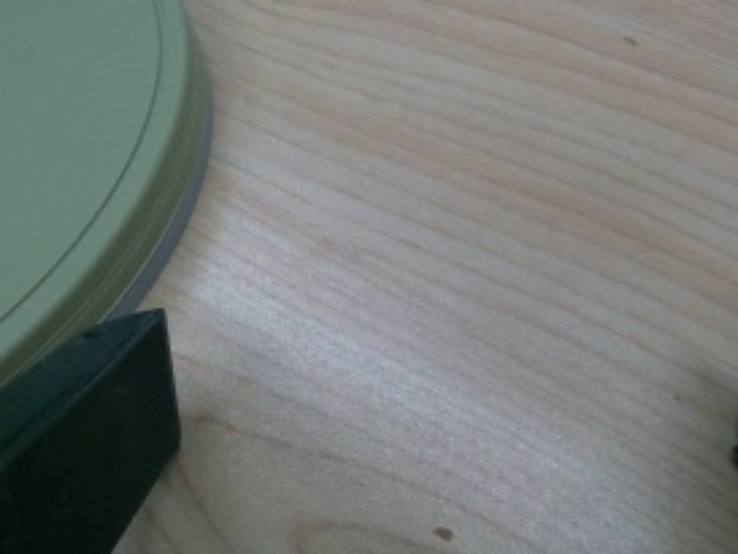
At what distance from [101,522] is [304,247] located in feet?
0.198

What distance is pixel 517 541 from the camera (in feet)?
0.286

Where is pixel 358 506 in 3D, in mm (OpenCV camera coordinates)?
(-2, 36, 91)

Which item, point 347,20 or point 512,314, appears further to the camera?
point 347,20

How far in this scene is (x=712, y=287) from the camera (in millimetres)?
104

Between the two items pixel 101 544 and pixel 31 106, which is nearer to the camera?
pixel 101 544

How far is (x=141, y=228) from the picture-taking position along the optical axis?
10.8 centimetres

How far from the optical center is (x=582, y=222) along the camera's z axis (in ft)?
0.370

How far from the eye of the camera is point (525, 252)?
0.362 feet

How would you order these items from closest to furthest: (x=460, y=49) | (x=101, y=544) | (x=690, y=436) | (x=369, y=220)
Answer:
1. (x=101, y=544)
2. (x=690, y=436)
3. (x=369, y=220)
4. (x=460, y=49)

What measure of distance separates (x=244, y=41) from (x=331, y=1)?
0.024 metres

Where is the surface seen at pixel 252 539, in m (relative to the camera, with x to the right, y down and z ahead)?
(-0.018, 0.040, 0.090)

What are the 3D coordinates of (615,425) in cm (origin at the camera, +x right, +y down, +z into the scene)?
(4.1, 2.5, 9.4)

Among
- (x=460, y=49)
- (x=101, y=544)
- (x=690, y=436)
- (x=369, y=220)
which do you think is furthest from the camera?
(x=460, y=49)

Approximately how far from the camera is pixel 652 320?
0.336 feet

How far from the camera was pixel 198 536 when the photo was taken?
91mm

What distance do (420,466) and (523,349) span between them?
27 mm

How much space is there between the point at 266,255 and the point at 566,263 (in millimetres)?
57

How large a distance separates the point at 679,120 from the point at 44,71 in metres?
0.131

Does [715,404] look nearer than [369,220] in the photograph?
Yes

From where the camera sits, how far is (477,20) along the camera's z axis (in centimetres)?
14.1

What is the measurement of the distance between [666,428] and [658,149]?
0.059m

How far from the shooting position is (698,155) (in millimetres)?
119
